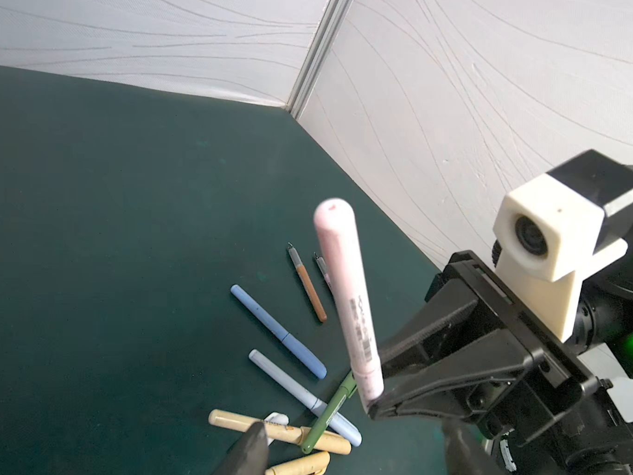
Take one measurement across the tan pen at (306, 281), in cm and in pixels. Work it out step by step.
Real size ~ 11.9 cm
Opposite edges: (289, 243), (324, 321)
Size in the image = sqrt((324 - 289)**2 + (321 - 243)**2) = 85 px
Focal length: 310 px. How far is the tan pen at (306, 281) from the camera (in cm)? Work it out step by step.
Depth = focal length * real size / size in the image = 310 * 11.9 / 85 = 43.4 cm
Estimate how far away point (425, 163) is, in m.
0.68
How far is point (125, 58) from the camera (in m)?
0.48
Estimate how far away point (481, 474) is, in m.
0.07
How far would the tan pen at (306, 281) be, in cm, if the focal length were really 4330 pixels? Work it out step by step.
Depth = focal length * real size / size in the image = 4330 * 11.9 / 85 = 606.2 cm
